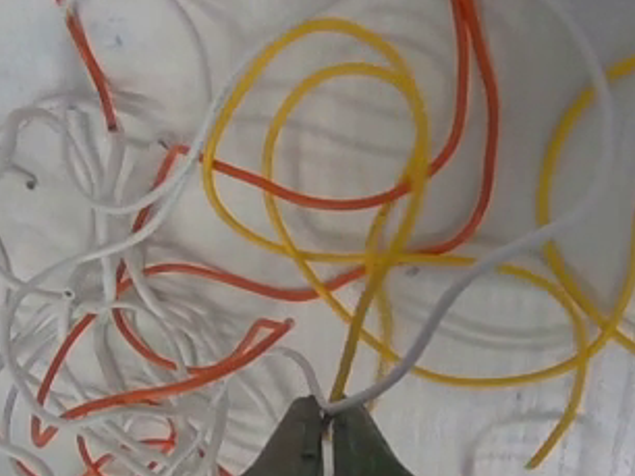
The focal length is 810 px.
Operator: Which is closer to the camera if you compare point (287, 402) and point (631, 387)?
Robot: point (631, 387)
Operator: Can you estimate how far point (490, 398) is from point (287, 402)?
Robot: 53 millimetres
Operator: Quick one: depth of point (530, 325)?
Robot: 162 millimetres
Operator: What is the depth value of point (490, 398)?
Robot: 174 millimetres
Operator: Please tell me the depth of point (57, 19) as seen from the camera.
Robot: 177 millimetres
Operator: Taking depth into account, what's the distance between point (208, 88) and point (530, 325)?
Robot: 81 millimetres
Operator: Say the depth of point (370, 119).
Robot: 157 millimetres
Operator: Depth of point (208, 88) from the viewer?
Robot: 170 millimetres
